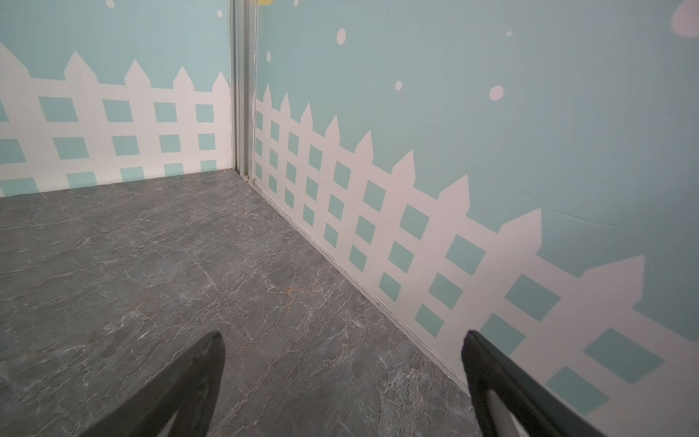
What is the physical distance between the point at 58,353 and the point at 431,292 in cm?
33.5

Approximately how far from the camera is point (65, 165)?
1.204 ft

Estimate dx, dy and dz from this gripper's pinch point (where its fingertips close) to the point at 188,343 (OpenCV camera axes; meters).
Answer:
(-0.135, 0.055, 0.116)

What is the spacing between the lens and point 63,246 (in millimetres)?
265

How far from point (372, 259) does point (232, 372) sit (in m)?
0.20

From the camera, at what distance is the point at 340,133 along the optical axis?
1.094ft

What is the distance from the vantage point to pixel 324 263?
333 millimetres

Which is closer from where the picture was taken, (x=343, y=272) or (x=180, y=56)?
(x=343, y=272)

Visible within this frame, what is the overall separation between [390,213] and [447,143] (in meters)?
0.10

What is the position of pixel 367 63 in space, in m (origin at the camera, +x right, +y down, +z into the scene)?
(0.027, -0.158, 0.279)

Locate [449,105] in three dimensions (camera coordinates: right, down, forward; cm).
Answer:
(9.8, -9.2, 22.7)

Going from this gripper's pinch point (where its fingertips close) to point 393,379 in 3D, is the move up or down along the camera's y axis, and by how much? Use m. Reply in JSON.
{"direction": "down", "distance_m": 0.093}

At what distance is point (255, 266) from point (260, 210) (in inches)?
4.99

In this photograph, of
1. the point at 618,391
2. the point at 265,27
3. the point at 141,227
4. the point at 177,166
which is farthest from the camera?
the point at 177,166

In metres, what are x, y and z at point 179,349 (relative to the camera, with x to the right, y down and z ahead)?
(-0.138, 0.107, 0.205)

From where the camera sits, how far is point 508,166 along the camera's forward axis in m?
0.20

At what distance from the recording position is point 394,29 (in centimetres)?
24.8

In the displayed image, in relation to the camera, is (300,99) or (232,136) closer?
(300,99)

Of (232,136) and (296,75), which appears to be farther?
(232,136)

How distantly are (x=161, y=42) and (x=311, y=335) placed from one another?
462 mm

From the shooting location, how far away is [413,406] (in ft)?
0.69

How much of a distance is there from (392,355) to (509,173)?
0.629 ft

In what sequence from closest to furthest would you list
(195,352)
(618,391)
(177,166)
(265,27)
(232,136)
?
(195,352) → (618,391) → (265,27) → (177,166) → (232,136)

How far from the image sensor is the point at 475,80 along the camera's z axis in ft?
0.68

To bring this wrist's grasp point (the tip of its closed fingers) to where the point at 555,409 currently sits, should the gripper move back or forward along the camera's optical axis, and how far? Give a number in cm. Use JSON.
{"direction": "back", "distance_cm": 4.0}

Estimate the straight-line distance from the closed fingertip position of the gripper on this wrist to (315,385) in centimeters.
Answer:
14.2

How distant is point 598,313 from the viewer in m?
0.18
